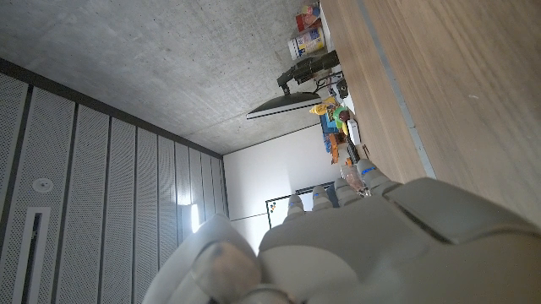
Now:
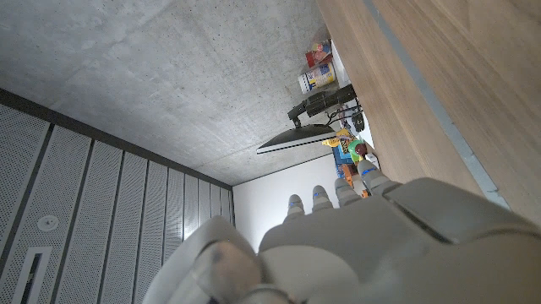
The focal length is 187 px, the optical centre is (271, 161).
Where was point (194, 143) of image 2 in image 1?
[183, 110]
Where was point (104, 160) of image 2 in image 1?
[91, 126]
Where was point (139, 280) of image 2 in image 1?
[138, 239]
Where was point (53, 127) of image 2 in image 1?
[32, 88]
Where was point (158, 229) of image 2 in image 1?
[152, 193]
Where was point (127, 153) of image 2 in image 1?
[114, 119]
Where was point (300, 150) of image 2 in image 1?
[290, 119]
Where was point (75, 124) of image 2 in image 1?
[56, 86]
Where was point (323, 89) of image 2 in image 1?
[311, 55]
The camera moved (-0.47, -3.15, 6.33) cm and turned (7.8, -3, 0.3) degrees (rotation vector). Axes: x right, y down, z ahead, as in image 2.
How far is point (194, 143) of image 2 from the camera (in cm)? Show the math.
In image 1: (183, 110)
Lens distortion: small
With the camera's turn undone = (183, 110) rotated by (-7.8, 3, -0.3) degrees = (197, 138)
Disparity in y = 138 - 143 = -5 px, too small to triangulate
Depth by eye ≈ 165.9 cm
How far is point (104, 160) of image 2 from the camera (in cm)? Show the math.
In image 1: (91, 126)
Lens distortion: small
With the camera's turn undone = (91, 126) rotated by (-7.8, 3, -0.3) degrees = (111, 154)
Disparity in x = 111 - 104 = 7 px, too small to triangulate
Depth by eye ≈ 129.1 cm
